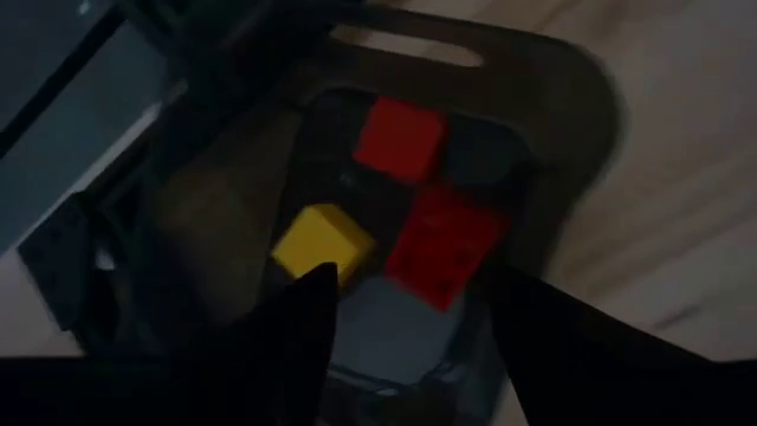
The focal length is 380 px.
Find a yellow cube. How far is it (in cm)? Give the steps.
Location: (322, 240)
Endpoints: (292, 223), (351, 273)
Span in the image = √((351 − 292)² + (273 − 223)²) = 77 px
Real span ≈ 3.4 cm
Distance from the camera = focal length × real span ÷ span in the image = 380 × 3.4 ÷ 77 = 16.8 cm
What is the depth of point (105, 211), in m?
0.220
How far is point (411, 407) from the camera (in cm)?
19.4
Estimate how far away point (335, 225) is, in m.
0.162
